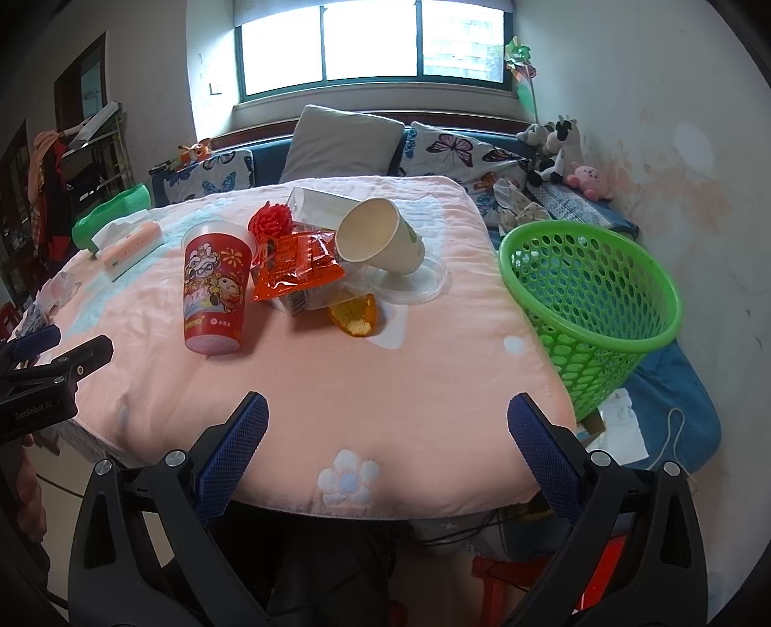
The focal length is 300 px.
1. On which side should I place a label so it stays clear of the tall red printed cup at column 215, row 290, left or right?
right
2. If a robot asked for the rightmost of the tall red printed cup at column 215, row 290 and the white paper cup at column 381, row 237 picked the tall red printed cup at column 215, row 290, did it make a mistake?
yes
